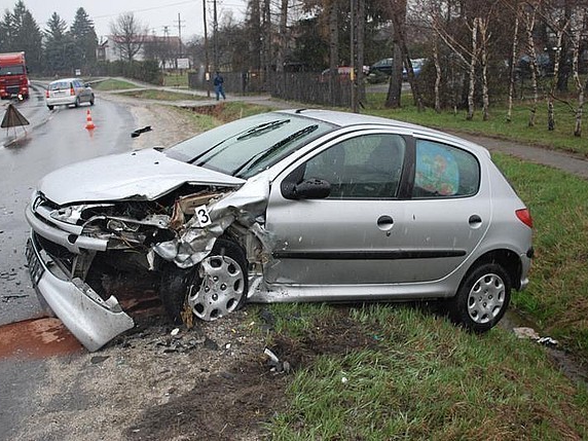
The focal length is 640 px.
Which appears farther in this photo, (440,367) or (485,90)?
(485,90)

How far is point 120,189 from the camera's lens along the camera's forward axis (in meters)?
4.66

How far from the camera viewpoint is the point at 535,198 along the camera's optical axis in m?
10.5

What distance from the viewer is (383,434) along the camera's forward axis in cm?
339

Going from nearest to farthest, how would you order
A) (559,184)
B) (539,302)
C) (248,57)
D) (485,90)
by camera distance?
(539,302)
(559,184)
(485,90)
(248,57)

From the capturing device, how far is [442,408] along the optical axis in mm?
3672

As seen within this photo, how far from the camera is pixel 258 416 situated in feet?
11.5

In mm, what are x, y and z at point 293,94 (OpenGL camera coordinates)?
(-31, 7476, -38125)

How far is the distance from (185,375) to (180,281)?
746 mm

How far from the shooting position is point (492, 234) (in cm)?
564

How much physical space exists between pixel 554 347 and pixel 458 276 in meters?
1.99

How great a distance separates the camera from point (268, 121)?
19.7 ft

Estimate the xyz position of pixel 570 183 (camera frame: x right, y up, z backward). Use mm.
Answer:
(4738, 635, -11093)

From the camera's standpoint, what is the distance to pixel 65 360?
4.28m

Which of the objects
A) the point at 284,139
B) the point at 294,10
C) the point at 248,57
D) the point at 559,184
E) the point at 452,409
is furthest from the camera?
the point at 248,57

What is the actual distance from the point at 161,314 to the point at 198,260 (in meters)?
0.69

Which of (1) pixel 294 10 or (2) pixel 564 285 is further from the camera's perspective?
(1) pixel 294 10

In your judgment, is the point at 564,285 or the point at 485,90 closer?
the point at 564,285

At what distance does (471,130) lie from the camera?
20496 millimetres

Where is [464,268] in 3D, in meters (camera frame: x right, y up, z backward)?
(1.48, -0.42, -5.60)

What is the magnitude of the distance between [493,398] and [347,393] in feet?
3.15

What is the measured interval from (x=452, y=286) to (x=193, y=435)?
3.03 meters

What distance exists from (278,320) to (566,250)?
5420 millimetres
